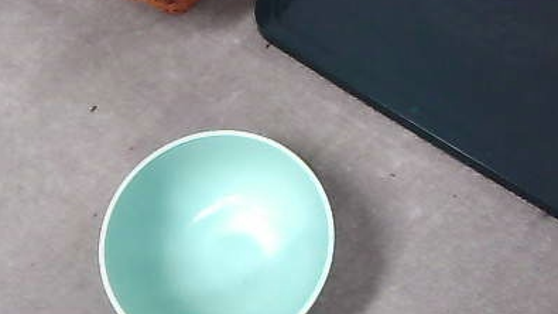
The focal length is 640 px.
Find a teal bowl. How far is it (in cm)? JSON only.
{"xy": [218, 242], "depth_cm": 37.5}
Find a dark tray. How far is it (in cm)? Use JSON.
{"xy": [475, 44], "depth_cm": 37.3}
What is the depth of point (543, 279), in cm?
32.6
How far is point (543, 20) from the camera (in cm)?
36.8
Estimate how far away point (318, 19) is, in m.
0.406
